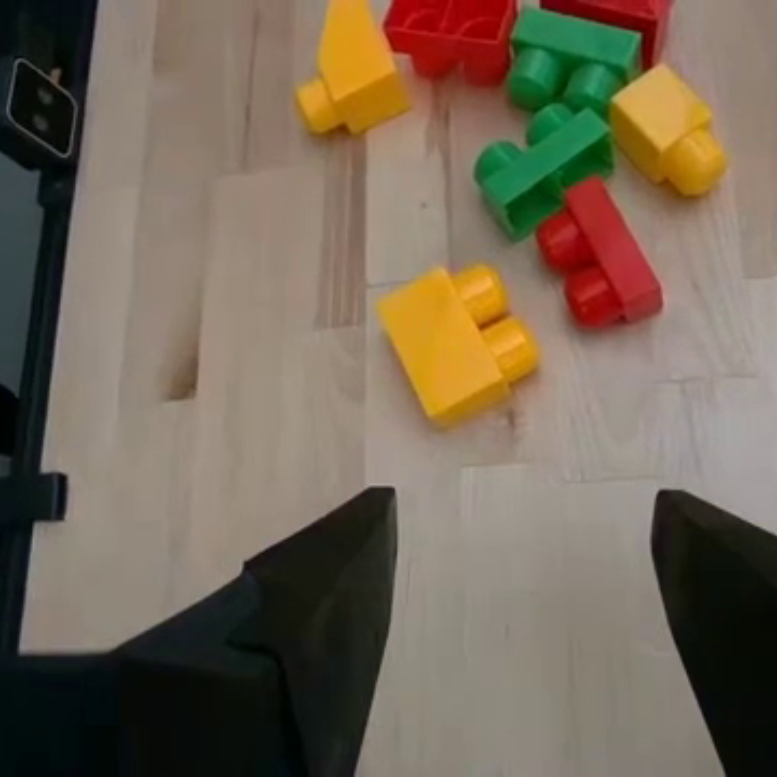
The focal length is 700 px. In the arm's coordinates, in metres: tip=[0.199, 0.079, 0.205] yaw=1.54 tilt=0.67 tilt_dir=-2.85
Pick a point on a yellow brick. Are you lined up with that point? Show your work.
Yellow brick: pixel (458, 342)
Spot straight below the gripper: (609, 558)
Error right in the image ≈ -0.060 m
Error up in the image ≈ 0.094 m
Image right, in the arm's axes = (cos(yaw), sin(yaw)) = (cos(1.54), sin(1.54)) = (0.031, 1.000)
Image up, in the arm's axes = (-sin(yaw), cos(yaw)) = (-1.000, 0.031)
Move = error right * image right + error up * image up = -0.060 * (0.031, 1.000) + 0.094 * (-1.000, 0.031) = (-0.096, -0.057) m
Target = tip + move = (0.199, 0.079) + (-0.096, -0.057) = (0.103, 0.022) m
Distance to move = sqrt((-0.096)^2 + (-0.057)^2) = 0.112 m
Lined up (within 0.02 m)? 0.112 >= 0.02, so no
